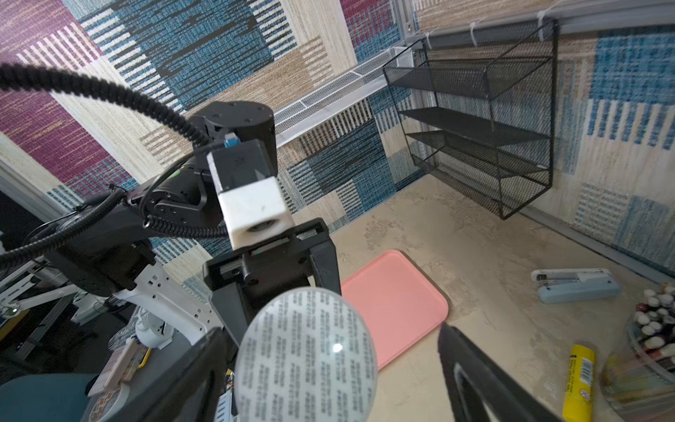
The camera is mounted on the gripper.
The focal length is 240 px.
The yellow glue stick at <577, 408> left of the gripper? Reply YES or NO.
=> NO
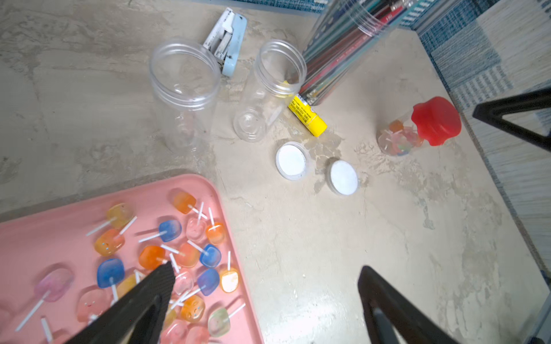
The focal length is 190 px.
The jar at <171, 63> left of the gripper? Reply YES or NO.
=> YES
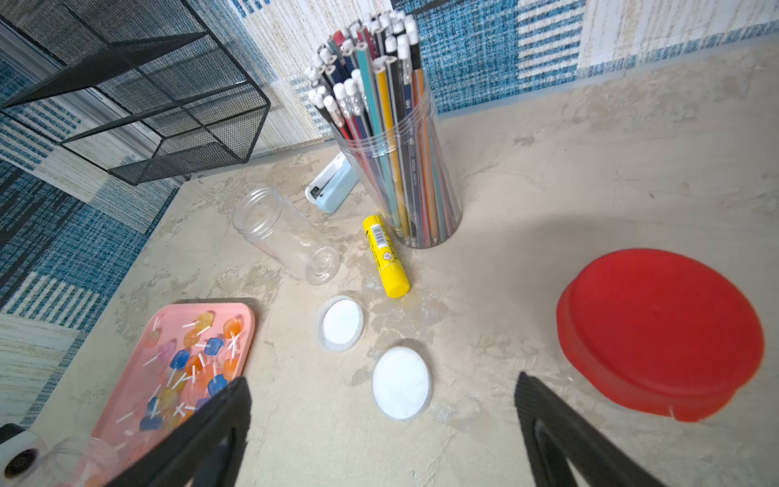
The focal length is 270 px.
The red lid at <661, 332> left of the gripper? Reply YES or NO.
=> NO
